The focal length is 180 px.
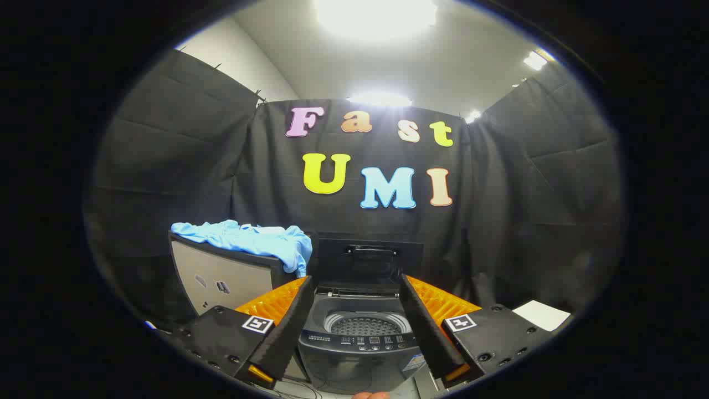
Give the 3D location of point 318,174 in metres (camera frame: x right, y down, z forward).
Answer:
(-0.278, -0.256, 1.187)

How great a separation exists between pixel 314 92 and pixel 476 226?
9.910 feet

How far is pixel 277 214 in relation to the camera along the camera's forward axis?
1.105 meters

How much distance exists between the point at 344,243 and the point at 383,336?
0.358 metres

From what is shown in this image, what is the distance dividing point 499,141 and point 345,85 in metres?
2.330

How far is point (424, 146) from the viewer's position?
1212mm

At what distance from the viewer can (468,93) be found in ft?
5.811

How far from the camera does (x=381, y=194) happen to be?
3.817 feet

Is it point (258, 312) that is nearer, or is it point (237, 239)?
point (258, 312)

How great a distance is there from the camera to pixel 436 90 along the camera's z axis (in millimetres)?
1915

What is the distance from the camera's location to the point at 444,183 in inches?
45.60

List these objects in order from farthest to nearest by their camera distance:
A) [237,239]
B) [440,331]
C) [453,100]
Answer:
[453,100], [237,239], [440,331]

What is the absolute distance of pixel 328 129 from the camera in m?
1.229

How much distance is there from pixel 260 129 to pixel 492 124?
1697mm

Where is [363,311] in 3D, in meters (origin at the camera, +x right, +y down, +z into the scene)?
(0.015, 0.420, 0.543)

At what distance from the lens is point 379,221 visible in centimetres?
114.7

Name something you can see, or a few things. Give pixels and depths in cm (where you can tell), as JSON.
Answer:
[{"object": "white sheet", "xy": [540, 314]}, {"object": "dark grey top-loading washing machine", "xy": [359, 343]}, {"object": "light blue garment", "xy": [252, 239], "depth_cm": 39.2}, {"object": "grey box", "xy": [221, 280], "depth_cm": 31.7}]

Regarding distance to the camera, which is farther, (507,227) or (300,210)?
(300,210)
